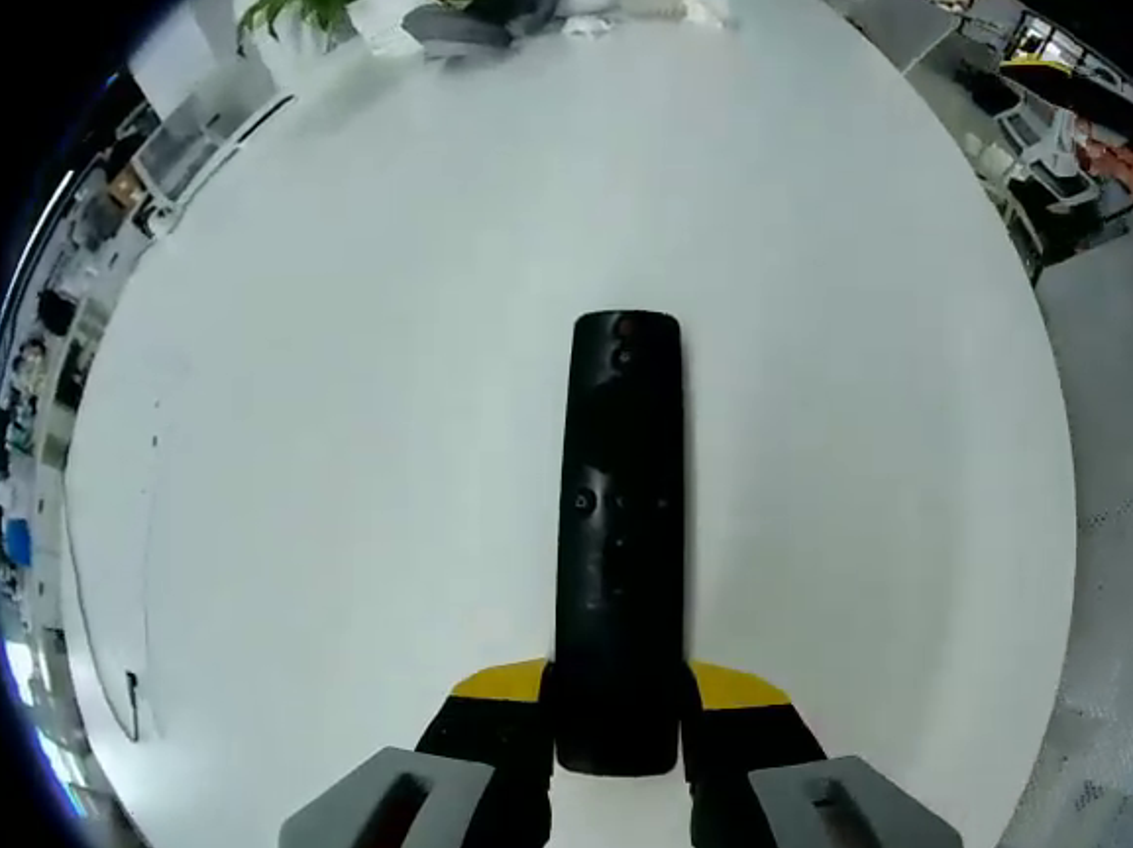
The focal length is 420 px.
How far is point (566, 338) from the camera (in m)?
0.152
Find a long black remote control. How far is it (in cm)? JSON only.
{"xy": [617, 672], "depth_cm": 10.0}
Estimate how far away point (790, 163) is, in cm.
17.9
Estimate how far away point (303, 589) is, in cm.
13.0
